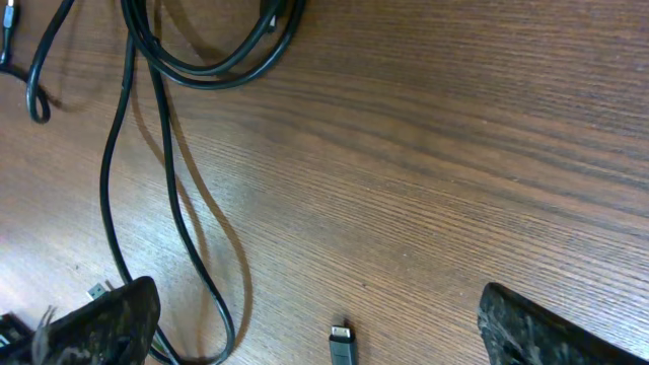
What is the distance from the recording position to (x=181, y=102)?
23.1 centimetres

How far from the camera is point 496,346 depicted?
0.286ft

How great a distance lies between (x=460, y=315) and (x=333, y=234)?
0.078 metres

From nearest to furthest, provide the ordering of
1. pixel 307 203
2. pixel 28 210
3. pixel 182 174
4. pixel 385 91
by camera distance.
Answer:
pixel 385 91 < pixel 307 203 < pixel 182 174 < pixel 28 210

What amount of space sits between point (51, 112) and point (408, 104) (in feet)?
1.103

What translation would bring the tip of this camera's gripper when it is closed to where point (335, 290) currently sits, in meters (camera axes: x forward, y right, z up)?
(0.103, 0.008, -0.031)

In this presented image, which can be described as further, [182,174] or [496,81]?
[182,174]

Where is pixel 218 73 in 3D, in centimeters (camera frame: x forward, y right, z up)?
(20.3, -6.4, 6.7)

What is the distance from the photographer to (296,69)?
0.610ft

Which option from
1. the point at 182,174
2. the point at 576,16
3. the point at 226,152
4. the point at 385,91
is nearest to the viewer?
the point at 576,16

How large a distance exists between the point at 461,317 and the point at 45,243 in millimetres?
421

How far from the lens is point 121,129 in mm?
266

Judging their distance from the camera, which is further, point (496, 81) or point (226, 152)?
point (226, 152)

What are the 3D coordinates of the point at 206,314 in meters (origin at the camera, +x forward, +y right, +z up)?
(0.255, -0.090, -0.104)

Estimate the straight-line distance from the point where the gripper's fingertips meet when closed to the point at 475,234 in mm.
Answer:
97

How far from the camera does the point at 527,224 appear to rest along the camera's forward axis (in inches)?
5.75

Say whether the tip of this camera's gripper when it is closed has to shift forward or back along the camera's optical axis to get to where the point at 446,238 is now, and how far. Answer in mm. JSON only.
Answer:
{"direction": "forward", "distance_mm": 68}

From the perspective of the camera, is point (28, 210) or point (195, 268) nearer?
point (195, 268)

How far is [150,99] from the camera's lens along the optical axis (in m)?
0.245

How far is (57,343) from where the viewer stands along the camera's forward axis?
2.39 inches

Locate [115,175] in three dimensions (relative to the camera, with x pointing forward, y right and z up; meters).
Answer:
(0.280, -0.177, 0.004)

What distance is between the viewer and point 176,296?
26.7 centimetres

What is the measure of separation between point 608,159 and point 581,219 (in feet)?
0.086

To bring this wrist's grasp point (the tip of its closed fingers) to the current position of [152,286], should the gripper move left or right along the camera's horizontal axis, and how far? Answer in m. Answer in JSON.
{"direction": "left", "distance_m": 0.047}

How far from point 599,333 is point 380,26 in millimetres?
169

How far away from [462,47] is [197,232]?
8.20 inches

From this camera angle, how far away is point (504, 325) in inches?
3.27
